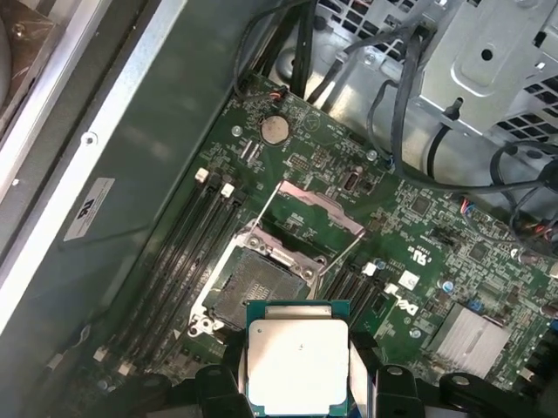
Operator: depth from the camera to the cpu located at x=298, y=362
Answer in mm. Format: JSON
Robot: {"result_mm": 141}
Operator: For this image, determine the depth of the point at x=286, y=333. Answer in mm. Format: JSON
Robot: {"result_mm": 140}
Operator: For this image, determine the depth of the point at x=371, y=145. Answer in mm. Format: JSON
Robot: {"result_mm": 259}
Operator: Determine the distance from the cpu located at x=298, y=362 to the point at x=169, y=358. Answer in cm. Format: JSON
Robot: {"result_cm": 16.1}
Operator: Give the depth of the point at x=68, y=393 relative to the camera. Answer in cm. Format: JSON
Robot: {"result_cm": 26.4}
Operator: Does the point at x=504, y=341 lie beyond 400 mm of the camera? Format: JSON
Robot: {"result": false}
